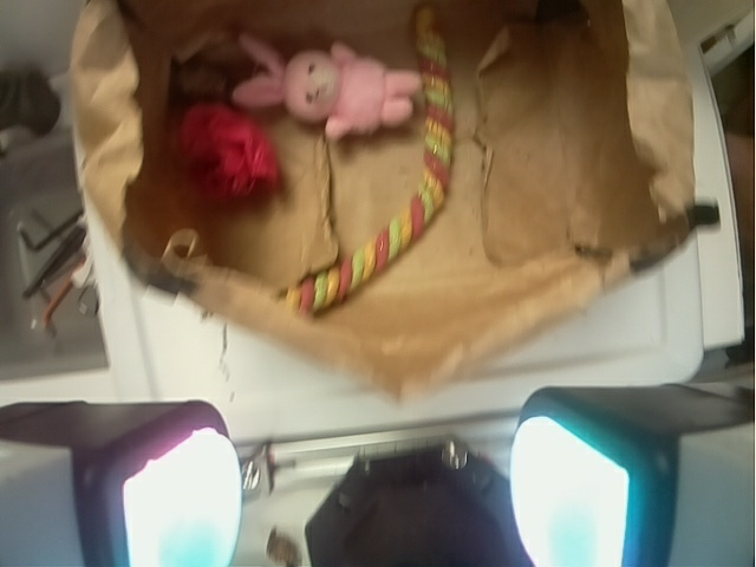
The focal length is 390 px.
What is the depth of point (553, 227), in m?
0.253
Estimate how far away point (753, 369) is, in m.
0.250
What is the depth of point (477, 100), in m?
0.253
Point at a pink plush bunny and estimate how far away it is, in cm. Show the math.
Pixel: (350, 91)
Edge pixels: (261, 64), (409, 118)
Apparent span = √((409 − 261)² + (118 − 64)²) = 158 px
Real span ≈ 9.4 cm
Distance = focal length × real span ÷ apparent span = 390 × 9.4 ÷ 158 = 23.2 cm
